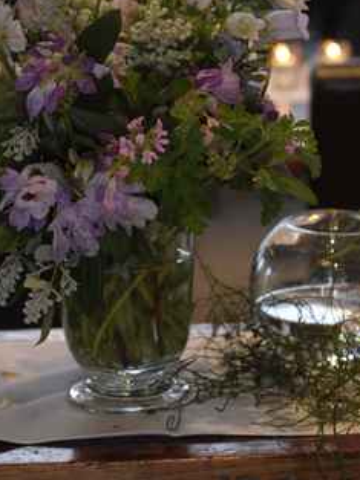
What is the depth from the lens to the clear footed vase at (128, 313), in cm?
260.2
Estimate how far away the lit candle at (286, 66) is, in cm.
488.2
